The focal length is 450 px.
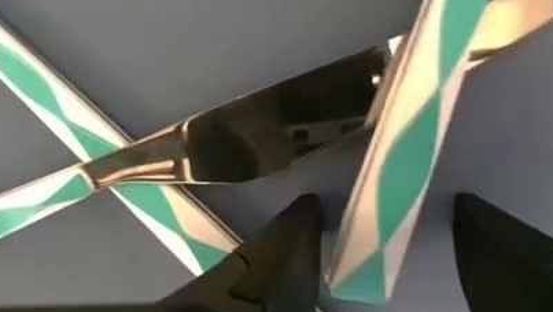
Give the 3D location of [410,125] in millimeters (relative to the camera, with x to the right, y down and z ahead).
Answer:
(26, -6, 82)

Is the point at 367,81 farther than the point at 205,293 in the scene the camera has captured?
Yes

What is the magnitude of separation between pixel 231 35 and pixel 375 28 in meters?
0.032

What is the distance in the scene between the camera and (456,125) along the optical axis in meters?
0.099

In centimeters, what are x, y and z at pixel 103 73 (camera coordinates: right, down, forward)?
(-3.8, -1.9, 10.7)

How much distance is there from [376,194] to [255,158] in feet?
0.099

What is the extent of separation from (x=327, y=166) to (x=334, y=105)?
16 mm

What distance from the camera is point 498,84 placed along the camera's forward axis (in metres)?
0.095

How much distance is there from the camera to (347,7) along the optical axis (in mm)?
94

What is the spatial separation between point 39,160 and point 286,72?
2.50 inches

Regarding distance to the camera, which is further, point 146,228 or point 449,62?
point 146,228

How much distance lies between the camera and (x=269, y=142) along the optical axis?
10.2 cm

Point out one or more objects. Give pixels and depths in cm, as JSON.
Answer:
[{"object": "teal-striped utensil", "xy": [417, 107], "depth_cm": 8.2}]

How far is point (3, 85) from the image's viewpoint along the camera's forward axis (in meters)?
0.111

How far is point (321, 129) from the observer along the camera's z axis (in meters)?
0.100

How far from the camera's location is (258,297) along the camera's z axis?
0.063m

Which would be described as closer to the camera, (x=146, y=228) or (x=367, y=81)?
(x=367, y=81)

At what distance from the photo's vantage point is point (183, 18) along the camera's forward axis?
0.329 ft
